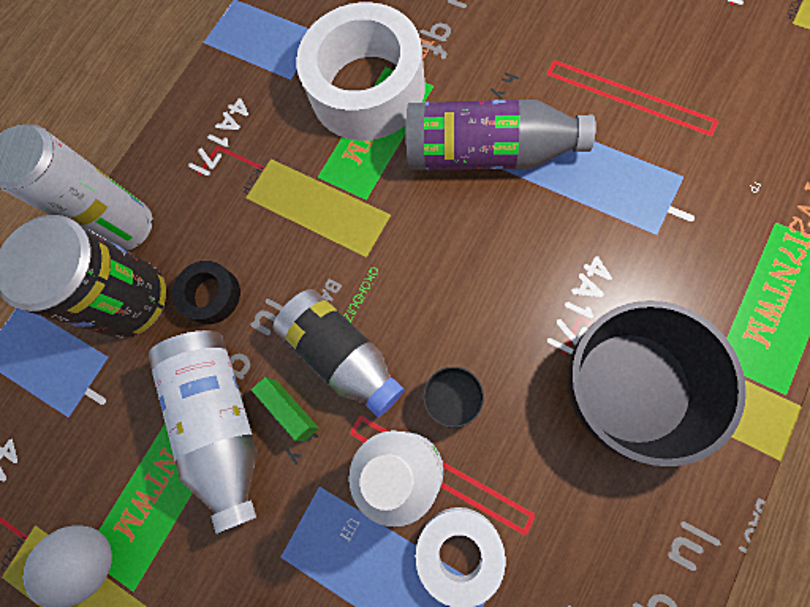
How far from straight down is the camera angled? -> 16 deg
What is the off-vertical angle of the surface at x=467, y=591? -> 90 deg
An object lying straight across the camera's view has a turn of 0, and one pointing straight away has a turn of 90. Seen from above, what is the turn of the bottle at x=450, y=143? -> 2 deg
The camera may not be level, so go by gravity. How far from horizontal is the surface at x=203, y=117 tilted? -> 0 deg
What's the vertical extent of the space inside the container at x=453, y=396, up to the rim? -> 1.0 inches
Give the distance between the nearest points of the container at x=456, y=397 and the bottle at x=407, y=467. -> 0.6 inches
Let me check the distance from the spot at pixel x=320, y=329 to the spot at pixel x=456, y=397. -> 4.8 inches
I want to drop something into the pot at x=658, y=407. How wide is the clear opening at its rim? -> 4.1 inches
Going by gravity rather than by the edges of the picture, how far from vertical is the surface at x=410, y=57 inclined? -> 89 deg
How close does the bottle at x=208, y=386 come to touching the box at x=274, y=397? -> 0.5 inches
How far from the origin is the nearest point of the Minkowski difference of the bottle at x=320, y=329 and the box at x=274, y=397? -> 1.2 inches
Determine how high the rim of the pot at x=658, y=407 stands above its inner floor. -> 2.1 inches
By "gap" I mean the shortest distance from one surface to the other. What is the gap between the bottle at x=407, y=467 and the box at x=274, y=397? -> 2.0 inches
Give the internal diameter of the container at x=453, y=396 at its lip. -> 1.7 inches
